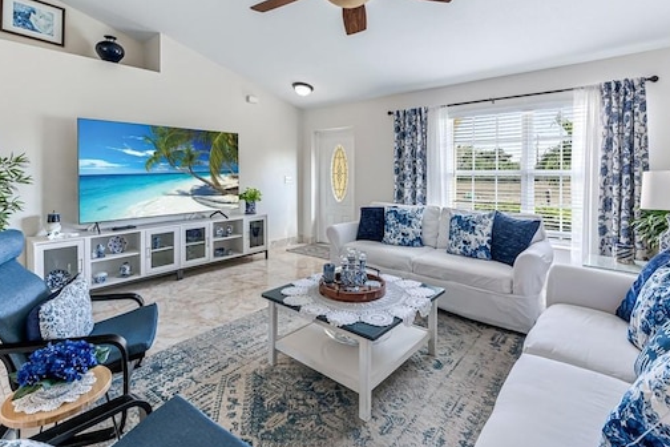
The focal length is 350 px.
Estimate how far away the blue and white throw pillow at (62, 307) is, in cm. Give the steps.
Endpoints: (78, 275), (78, 338)
Actual size ≈ 31.1 cm
Size in pixels = 338 − 275 = 63 px
Depth = focal length × actual size / size in pixels = 350 × 31.1 / 63 = 172.8 cm
